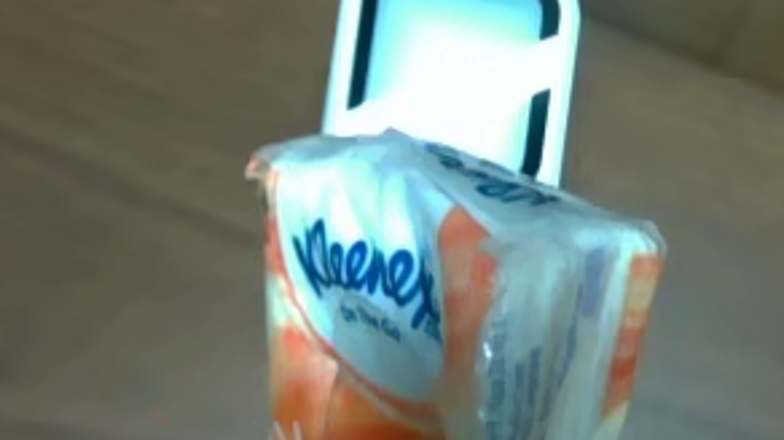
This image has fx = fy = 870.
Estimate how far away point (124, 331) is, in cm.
36.3
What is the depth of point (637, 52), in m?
0.42
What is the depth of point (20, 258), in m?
0.37
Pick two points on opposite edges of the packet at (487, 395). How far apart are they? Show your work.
Real span ≈ 4.5 cm
Edge pixels: (272, 399), (629, 394)
Apparent span = √((629 - 272)² + (399 - 394)²) = 357 px
